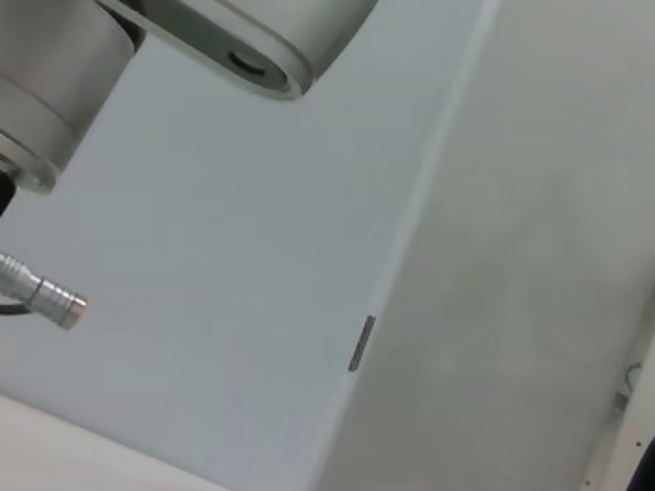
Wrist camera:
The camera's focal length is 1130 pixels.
The range from the camera to the point at (646,279) is 1.72 meters.
Relative to the camera, the point at (654,127) sits at a depth of 1.67 meters.
In the comparison between the point at (601,105) and the point at (291,428), the closer to the camera is the point at (291,428).
Comparing the point at (546,250) and the point at (173,112), the more distant object is the point at (546,250).
Going straight from the point at (173,112) to the point at (601,105) covers 0.98 meters.
The point at (291,428) lies at a distance from the point at (646,279) of about 1.02 meters.
From the viewpoint of this photo, the point at (650,423) is 1.74 meters away.
From the point at (654,127) to the point at (650,423) it is 0.45 meters.
